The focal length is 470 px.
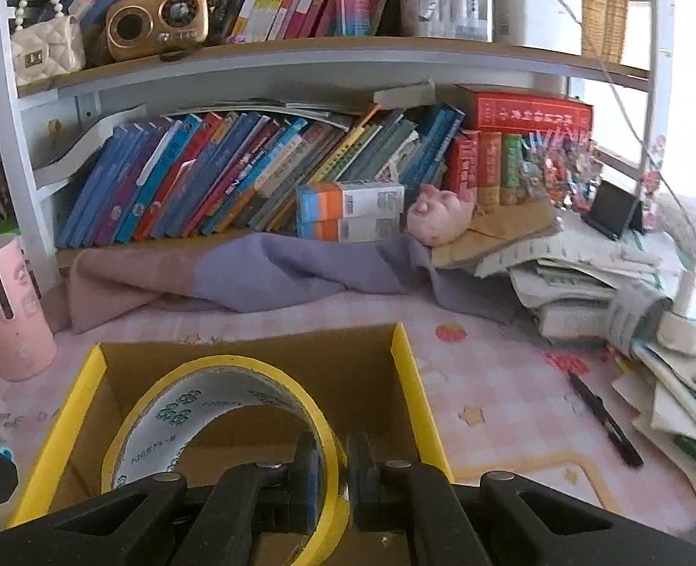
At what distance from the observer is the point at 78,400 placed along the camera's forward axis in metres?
0.28

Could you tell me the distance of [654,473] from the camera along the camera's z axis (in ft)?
1.11

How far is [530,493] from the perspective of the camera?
0.255 ft

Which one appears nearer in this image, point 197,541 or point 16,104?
point 197,541

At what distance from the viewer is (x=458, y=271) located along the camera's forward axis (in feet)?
2.01

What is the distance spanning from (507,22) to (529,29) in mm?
31

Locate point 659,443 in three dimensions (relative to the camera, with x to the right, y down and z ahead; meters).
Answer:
(0.298, 0.142, 0.353)

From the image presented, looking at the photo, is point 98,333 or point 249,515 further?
point 98,333

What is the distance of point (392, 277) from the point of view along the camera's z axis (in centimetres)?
62.8

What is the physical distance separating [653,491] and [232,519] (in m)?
0.41

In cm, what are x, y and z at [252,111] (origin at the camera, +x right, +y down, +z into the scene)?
(-13.5, -25.2, 64.2)

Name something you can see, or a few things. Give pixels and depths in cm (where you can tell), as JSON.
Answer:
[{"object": "open yellow box", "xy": [410, 378], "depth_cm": 30.1}, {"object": "yellow tape roll", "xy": [214, 410]}]

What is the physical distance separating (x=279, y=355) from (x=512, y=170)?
1.811 ft

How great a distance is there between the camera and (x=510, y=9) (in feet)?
1.67

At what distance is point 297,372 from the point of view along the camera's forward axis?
1.162 ft

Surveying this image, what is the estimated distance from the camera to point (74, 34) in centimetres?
50.7

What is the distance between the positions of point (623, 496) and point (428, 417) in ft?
0.74

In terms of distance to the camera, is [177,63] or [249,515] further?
[177,63]
